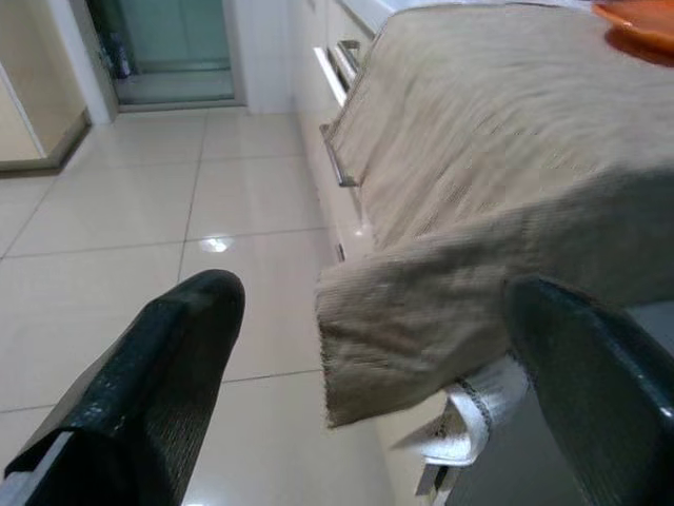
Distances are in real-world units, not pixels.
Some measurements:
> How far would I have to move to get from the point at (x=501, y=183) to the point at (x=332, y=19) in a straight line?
roughly 666 millimetres
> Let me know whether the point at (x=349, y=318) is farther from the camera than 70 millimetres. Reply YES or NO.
YES
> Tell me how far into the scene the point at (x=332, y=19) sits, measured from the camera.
roughly 737 millimetres
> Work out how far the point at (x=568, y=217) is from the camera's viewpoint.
roughly 165 millimetres
